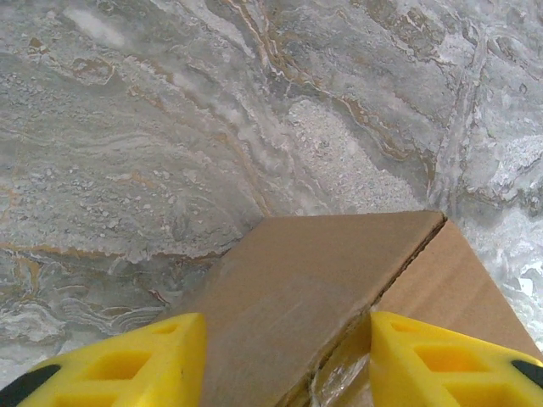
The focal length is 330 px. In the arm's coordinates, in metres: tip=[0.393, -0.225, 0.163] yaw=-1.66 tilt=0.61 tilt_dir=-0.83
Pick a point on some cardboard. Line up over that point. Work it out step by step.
Cardboard: pixel (287, 300)
Going straight down, the gripper lands at: (187, 254)
Gap right in the image ≈ 0.017 m
Gap up in the image ≈ -0.002 m
Image right, in the arm's axes = (cos(yaw), sin(yaw)) = (cos(-1.66), sin(-1.66)) = (-0.089, -0.996)
Image up, in the arm's axes = (-sin(yaw), cos(yaw)) = (0.996, -0.089)
Move = gap right × image right + gap up × image up = 0.017 × (-0.089, -0.996) + (-0.002) × (0.996, -0.089) = (-0.004, -0.017) m
Goal = tip + move = (0.393, -0.225) + (-0.004, -0.017) = (0.389, -0.242) m
Distance to move = √((-0.004)² + (-0.017)²) = 0.017 m
Already lined up (within 0.02 m)? 0.017 < 0.02, so yes
